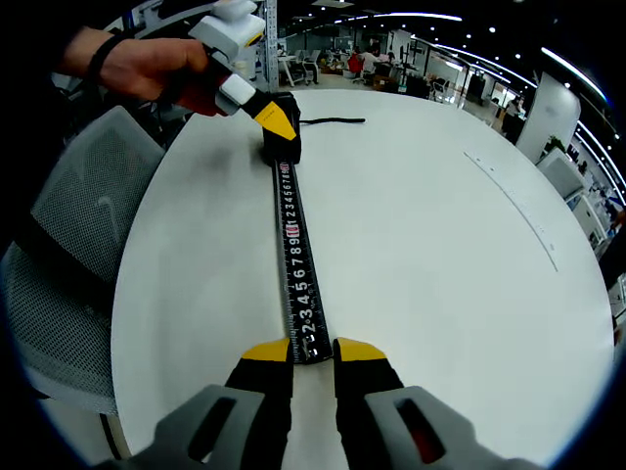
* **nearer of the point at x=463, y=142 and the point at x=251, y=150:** The point at x=251, y=150
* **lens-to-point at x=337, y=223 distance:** 7.4 inches
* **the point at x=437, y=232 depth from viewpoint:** 7.3 inches
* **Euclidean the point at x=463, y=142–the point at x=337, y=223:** 16.7 inches
